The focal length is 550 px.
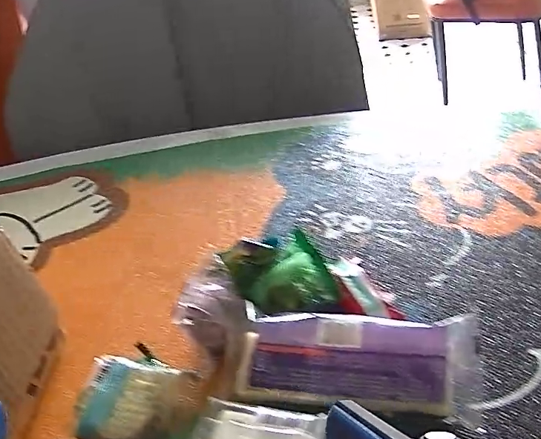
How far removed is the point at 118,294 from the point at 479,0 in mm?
1659

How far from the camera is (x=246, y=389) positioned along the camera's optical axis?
0.940 ft

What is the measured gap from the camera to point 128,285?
39.4cm

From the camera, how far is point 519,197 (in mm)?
398

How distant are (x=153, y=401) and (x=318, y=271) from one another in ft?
0.412

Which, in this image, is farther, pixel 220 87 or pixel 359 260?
pixel 220 87

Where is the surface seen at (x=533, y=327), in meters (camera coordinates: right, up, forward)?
(0.162, -0.060, 0.305)

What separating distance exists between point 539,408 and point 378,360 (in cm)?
9.7

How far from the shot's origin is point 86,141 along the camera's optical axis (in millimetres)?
718

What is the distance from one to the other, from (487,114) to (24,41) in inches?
22.93

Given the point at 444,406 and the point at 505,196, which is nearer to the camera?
the point at 444,406

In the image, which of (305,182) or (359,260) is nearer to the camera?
(359,260)

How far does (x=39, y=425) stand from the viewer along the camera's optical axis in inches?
11.88

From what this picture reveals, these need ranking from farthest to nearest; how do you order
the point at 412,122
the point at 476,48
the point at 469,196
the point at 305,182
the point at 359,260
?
the point at 476,48, the point at 412,122, the point at 305,182, the point at 469,196, the point at 359,260

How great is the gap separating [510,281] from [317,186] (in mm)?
176

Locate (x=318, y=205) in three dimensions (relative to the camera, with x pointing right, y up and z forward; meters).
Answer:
(0.037, 0.011, 0.428)

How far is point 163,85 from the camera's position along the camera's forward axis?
2.391 ft

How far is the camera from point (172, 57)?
719mm

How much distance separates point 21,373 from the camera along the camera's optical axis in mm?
291

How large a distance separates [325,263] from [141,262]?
0.490ft

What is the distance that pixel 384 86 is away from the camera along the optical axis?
2192 mm

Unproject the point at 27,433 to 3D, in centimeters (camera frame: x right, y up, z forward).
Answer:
(-14.6, -13.1, 29.8)

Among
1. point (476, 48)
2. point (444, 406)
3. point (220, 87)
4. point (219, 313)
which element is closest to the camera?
point (444, 406)
